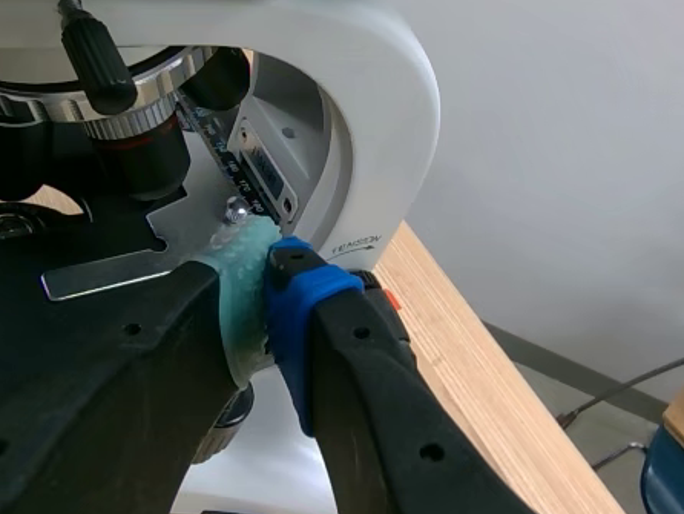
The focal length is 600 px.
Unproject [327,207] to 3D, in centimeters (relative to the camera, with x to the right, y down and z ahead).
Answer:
(-0.5, -1.8, 22.1)

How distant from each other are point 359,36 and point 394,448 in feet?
0.357

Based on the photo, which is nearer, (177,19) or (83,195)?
(177,19)

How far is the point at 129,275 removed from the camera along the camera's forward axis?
171 mm

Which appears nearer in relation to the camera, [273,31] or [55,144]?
[273,31]

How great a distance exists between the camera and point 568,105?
1.041m

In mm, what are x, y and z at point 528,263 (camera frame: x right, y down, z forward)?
(404, 13, 1316)

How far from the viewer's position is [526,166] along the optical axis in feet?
3.749

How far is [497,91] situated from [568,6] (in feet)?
0.566

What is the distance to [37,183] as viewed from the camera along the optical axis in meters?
0.172

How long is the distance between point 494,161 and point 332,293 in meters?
1.094

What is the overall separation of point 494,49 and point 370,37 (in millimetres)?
914

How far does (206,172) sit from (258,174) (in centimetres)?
3.3

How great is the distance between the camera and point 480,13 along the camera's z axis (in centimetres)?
94.2

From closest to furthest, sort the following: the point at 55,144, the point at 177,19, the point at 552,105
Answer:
the point at 177,19 → the point at 55,144 → the point at 552,105

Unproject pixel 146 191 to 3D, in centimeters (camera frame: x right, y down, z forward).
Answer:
(-5.3, -1.8, 16.1)

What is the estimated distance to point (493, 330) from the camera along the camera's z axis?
1487 millimetres

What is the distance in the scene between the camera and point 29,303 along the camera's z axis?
0.155 metres

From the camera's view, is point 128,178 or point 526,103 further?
point 526,103

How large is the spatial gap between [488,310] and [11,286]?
1.350 metres

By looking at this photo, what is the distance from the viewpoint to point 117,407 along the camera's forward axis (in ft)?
0.255

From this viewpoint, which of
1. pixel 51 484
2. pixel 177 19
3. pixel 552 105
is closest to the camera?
pixel 51 484

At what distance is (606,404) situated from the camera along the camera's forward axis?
5.265 feet
